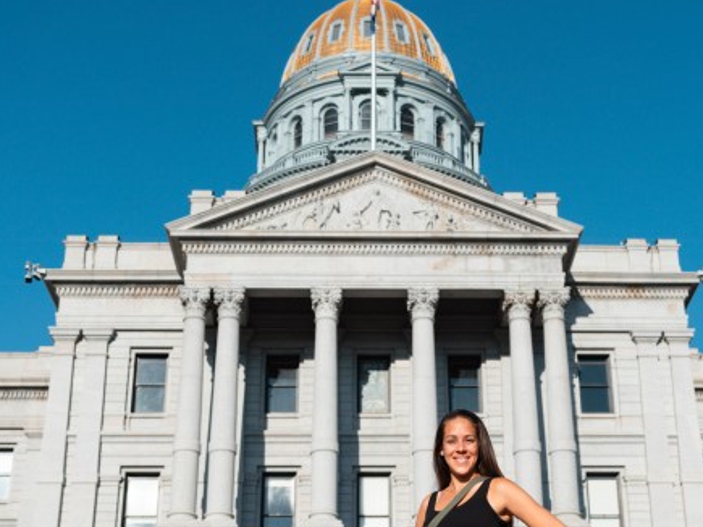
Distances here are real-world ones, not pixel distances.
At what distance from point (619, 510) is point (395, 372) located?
7.73 metres

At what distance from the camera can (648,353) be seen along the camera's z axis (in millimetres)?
36209

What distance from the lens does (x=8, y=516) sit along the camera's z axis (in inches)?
1601

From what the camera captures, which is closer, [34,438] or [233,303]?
[233,303]

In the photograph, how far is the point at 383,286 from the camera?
113ft

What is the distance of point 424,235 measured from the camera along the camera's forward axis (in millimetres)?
34998

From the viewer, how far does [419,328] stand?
111 feet

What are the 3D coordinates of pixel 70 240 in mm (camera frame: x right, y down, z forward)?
(-8813, -721, 38091)

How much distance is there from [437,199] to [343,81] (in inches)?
1098

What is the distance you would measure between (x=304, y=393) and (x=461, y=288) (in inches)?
221

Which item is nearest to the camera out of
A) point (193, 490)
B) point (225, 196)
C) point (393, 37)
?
point (193, 490)

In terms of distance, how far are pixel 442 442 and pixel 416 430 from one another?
26.0 metres

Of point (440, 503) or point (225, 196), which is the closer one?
point (440, 503)

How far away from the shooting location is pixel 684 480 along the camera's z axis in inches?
1347

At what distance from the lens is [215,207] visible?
116ft

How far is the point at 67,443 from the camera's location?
34816 mm

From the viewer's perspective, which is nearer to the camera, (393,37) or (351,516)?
(351,516)

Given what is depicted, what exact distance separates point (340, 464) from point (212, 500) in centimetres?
434

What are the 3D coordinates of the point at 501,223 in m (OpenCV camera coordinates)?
(4.49, -1.18, 35.70)

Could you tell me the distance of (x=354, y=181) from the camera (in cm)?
3620

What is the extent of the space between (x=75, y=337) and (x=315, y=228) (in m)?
8.03

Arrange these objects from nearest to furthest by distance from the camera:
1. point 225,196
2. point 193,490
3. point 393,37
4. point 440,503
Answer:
point 440,503 → point 193,490 → point 225,196 → point 393,37

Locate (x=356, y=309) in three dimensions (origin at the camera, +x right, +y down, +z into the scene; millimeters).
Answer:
(152, 1398, 36284)
